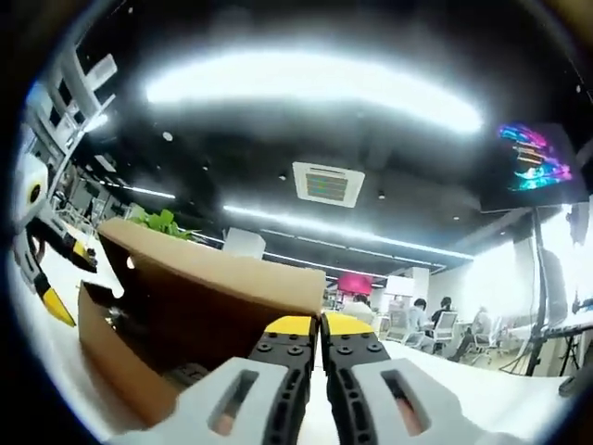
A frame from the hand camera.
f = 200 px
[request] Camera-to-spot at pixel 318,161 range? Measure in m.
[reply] 2.56m
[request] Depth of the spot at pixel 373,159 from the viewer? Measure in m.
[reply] 2.33m
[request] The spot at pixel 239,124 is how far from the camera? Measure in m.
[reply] 2.13m
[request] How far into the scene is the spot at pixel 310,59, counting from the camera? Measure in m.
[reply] 1.31m
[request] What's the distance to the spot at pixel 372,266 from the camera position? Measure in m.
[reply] 5.62m
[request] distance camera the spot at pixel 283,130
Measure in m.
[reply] 2.16m
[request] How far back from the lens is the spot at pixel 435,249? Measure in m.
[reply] 4.20m
